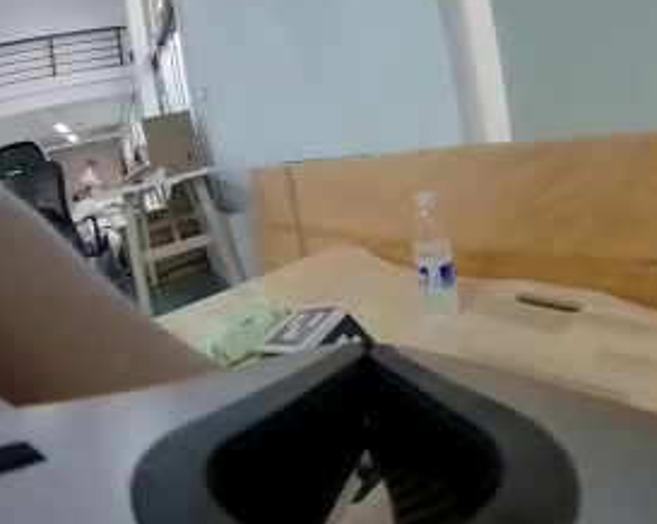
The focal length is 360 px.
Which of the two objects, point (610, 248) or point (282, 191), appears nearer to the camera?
point (610, 248)

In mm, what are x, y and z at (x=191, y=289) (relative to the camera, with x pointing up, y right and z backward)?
(-191, -866, -2325)

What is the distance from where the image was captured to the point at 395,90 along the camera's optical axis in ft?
2.80

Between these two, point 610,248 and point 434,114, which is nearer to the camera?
point 610,248

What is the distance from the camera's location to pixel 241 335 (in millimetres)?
679

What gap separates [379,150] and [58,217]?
214.4 centimetres

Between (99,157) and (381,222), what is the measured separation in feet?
21.56

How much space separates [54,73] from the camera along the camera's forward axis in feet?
16.99

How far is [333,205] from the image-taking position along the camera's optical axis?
1188 mm

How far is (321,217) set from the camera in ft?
4.20

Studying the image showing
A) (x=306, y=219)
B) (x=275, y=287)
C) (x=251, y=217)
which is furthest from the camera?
(x=251, y=217)

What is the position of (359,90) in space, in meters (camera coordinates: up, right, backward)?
(0.496, 0.083, -0.972)

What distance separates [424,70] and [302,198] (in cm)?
72.1

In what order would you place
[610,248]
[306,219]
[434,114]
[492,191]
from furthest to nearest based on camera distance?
[306,219]
[434,114]
[492,191]
[610,248]

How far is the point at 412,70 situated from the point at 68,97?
7085mm

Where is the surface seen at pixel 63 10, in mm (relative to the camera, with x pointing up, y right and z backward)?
(4166, -5013, -4938)

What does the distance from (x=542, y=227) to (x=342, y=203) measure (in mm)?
652

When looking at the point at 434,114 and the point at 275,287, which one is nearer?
the point at 434,114

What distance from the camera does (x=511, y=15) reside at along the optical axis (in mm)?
660

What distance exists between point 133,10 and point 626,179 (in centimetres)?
710.3

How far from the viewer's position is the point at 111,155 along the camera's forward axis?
591.1 centimetres

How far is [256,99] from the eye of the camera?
1.58m

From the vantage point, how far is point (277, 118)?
1452mm
